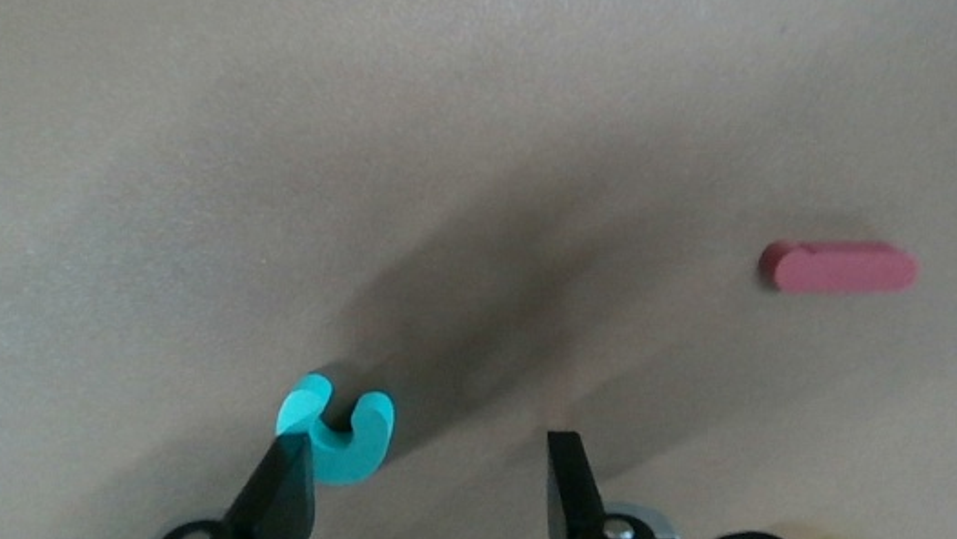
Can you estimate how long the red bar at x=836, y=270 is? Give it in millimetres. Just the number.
31
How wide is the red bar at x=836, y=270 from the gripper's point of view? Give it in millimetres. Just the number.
11
